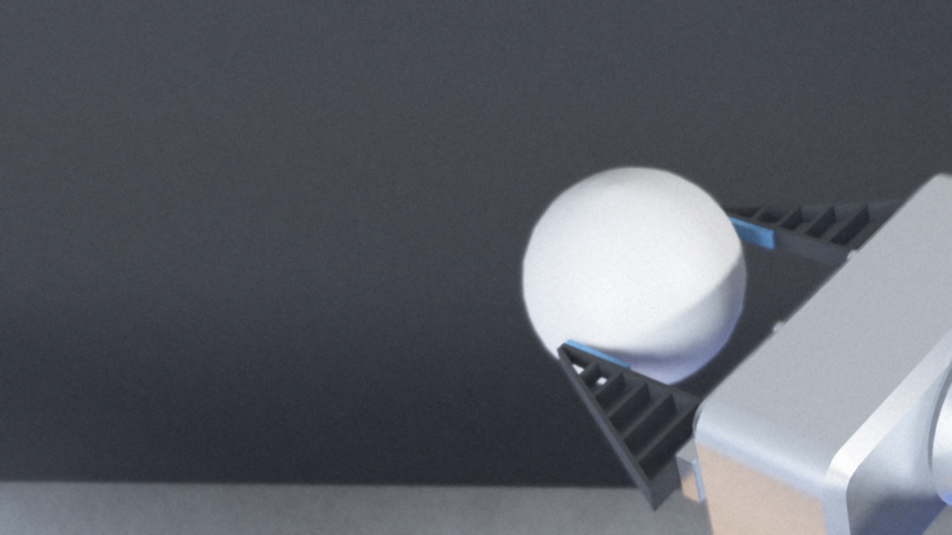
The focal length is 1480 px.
[request] Give the depth of the ball at (637, 272) relative to the camera.
[reply] 414 millimetres.
[request] Before I do anything, I need to know how wide the ball at (637, 272) is.
[reply] 64 millimetres.
